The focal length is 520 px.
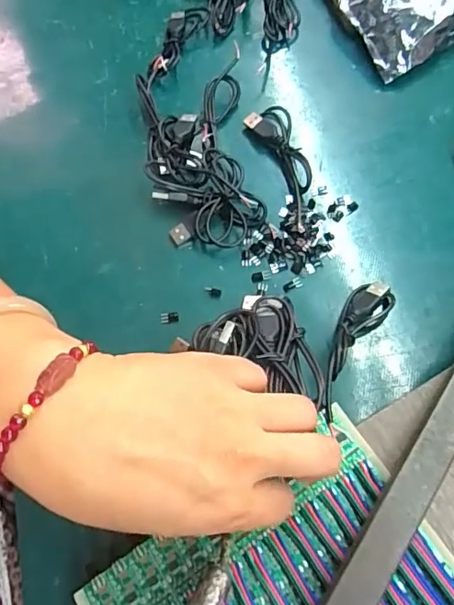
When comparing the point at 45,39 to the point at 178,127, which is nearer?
the point at 178,127

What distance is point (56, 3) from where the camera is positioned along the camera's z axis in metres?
0.455

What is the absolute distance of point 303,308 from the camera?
0.354 metres

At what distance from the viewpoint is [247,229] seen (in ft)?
1.209

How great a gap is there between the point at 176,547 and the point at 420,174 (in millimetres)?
299

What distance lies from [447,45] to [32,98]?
34.7 centimetres

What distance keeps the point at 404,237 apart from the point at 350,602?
0.229 meters

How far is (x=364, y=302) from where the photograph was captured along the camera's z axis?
0.337m

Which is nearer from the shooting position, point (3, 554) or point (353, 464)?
point (353, 464)

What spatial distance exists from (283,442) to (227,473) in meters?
0.031

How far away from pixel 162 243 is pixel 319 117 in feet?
0.532

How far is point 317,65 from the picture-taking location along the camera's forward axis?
422 millimetres

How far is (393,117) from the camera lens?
404 mm

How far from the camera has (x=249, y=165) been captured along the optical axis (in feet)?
1.293

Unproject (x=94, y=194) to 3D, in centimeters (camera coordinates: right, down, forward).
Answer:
(-10.0, -8.2, 38.3)

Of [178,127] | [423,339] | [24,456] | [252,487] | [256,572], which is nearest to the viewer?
[24,456]

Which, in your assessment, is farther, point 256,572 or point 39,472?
point 256,572

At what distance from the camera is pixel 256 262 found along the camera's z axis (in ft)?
1.190

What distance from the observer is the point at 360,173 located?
15.13 inches

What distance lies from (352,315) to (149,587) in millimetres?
189

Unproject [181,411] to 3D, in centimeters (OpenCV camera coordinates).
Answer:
(-1.9, 4.5, 22.0)

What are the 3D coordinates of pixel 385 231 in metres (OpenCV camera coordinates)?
(0.114, -0.051, 0.370)

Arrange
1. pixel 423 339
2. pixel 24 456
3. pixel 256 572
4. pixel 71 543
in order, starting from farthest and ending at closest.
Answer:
pixel 423 339, pixel 71 543, pixel 256 572, pixel 24 456
